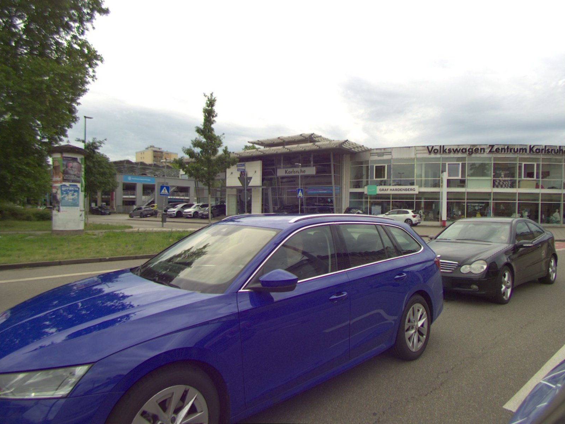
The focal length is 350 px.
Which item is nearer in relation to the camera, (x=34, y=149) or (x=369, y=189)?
(x=34, y=149)

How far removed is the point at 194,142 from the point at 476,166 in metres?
30.2

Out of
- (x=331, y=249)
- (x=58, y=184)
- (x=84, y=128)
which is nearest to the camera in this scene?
(x=331, y=249)

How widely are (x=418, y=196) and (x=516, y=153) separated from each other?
380 inches

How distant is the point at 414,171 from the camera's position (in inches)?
1357

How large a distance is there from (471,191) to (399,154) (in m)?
7.23

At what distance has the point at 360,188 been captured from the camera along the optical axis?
36.3 metres

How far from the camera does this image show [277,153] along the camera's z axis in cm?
3774

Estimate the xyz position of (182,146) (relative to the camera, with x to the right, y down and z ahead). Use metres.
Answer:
(-4.90, -3.09, 16.97)

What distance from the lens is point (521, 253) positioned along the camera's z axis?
20.4ft

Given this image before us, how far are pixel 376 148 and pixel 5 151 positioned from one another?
31.7 metres

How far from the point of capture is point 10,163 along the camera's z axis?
72.6 feet

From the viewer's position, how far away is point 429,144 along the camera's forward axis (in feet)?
109

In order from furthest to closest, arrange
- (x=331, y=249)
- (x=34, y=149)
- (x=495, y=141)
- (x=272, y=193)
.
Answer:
(x=272, y=193)
(x=495, y=141)
(x=34, y=149)
(x=331, y=249)

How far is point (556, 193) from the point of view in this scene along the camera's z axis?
109 feet

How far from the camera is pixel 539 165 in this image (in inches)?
1398

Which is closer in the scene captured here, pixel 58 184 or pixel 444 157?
pixel 58 184

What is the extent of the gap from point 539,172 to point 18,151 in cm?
4394

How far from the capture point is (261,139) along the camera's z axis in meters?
47.7

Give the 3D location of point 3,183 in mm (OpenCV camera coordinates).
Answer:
(-18264, -1811, 22251)

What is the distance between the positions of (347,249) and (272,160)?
1488 inches

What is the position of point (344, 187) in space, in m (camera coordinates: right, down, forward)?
(6.51, -2.53, 37.21)

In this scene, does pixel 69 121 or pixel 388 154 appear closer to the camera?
pixel 69 121
